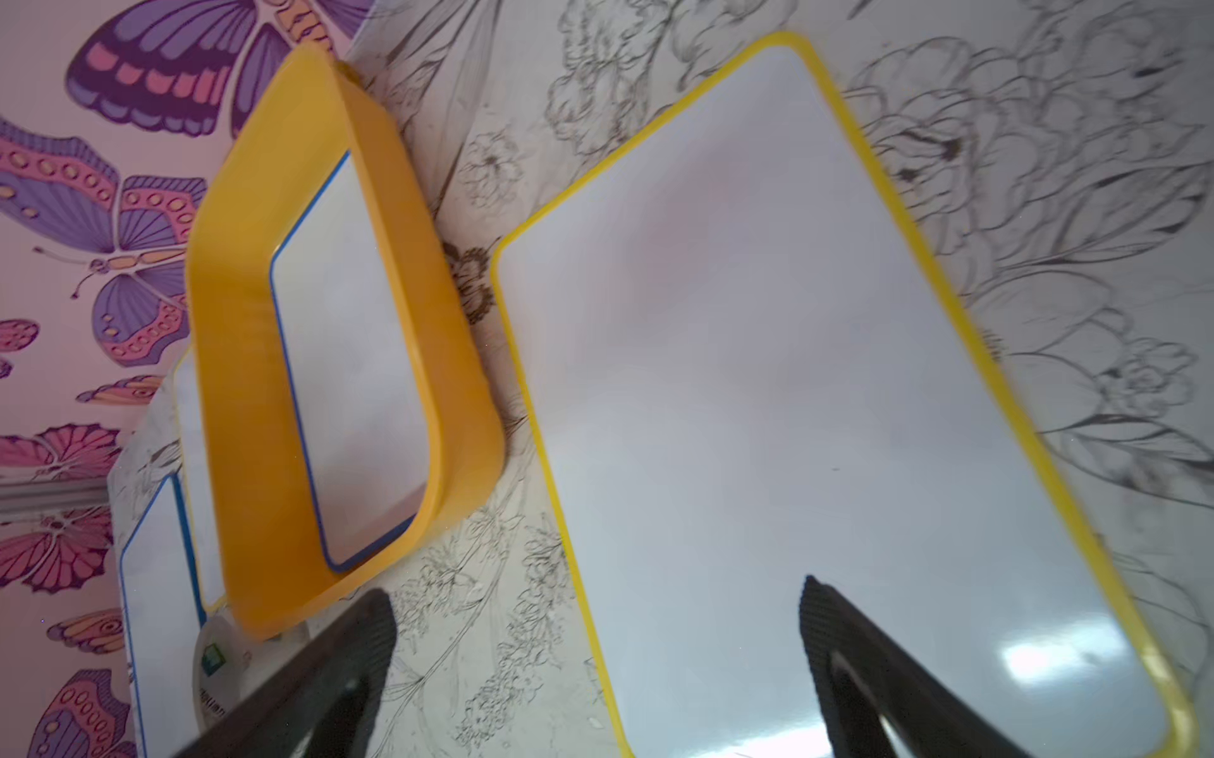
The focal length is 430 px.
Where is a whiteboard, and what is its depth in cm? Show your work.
Position in the image: (769, 419)
Edges: (587, 605), (984, 385)
Apparent span = sqrt((984 - 587)^2 + (605 - 385)^2) = 454 px
Physical span: about 20.9 cm
Depth = focal length * physical span / apparent span = 430 * 20.9 / 454 = 19.8 cm
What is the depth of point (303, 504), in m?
0.36
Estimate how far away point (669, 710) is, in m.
0.21
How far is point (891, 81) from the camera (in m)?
0.19
